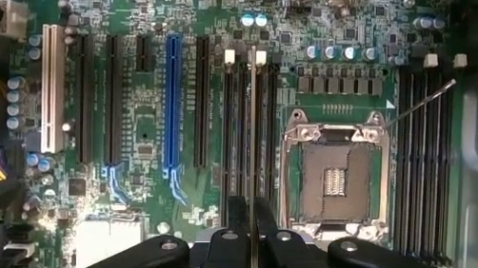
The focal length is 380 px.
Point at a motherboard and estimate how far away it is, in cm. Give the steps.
Position in the image: (167, 96)
Edges: (9, 131), (417, 99)
Apparent size = √((417 − 9)² + (131 − 99)²) = 409 px
Real size ≈ 28.8 cm
Depth = focal length × real size / apparent size = 380 × 28.8 / 409 = 26.8 cm
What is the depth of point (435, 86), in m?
0.26
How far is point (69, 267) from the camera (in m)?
0.27
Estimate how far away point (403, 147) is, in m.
0.26
